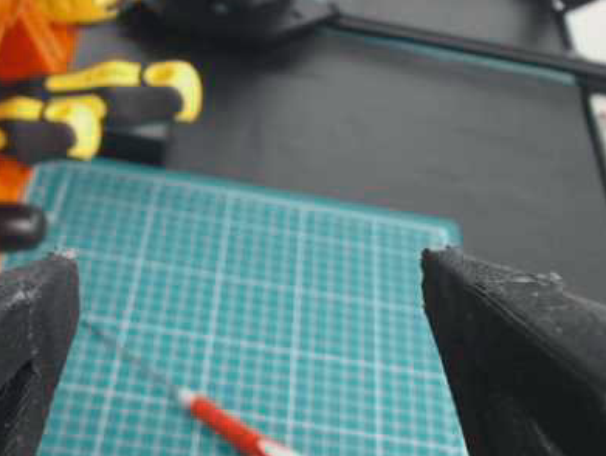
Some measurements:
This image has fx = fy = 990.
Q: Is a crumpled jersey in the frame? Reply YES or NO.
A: NO
Q: how far away is the red screwdriver at column 261, row 450 from the camera in this shot
A: 51.6 cm
